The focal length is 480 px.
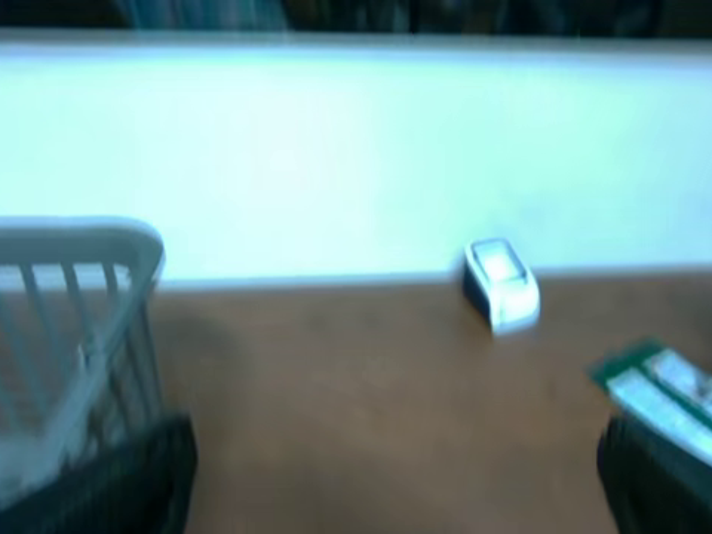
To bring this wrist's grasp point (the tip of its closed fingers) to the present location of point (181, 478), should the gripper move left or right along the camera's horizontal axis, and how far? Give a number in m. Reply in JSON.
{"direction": "left", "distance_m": 0.039}

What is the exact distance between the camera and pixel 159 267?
16.49 inches

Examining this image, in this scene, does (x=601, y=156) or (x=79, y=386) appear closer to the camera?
(x=79, y=386)

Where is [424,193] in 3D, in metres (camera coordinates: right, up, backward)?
(0.112, 0.118, -0.766)

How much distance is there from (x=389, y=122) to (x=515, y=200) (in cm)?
24.8

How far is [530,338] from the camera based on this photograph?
714 mm

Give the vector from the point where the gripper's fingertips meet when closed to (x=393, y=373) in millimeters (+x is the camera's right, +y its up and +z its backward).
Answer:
(47, -114, -575)

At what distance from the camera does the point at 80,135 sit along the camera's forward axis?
2.343ft

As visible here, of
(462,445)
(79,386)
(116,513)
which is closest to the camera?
(116,513)

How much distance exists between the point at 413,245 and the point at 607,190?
335 millimetres

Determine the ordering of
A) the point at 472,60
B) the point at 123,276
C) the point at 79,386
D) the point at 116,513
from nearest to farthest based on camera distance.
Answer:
the point at 116,513 → the point at 79,386 → the point at 123,276 → the point at 472,60

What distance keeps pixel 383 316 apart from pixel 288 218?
0.219 metres

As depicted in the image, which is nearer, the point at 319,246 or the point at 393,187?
the point at 393,187

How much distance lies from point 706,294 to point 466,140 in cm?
51.1

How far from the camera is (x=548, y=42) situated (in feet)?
2.249

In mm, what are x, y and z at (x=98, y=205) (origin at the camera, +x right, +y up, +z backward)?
(-395, 95, -773)

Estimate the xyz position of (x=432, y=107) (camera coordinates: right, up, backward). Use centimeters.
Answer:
(11.2, 23.2, -69.3)

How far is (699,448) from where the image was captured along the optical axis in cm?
52.8

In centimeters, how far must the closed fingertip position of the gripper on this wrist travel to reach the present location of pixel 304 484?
49.0

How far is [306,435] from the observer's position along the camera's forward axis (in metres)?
0.589

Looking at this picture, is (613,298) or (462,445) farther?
(613,298)

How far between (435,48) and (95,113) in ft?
1.582

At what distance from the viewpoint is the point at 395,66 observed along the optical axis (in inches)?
26.09

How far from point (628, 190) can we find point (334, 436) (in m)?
0.611

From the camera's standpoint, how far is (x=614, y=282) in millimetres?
829

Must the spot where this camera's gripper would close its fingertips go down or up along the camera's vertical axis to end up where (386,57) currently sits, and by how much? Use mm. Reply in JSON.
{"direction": "up", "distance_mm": 321}

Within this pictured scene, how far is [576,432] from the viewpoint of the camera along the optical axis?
573 millimetres
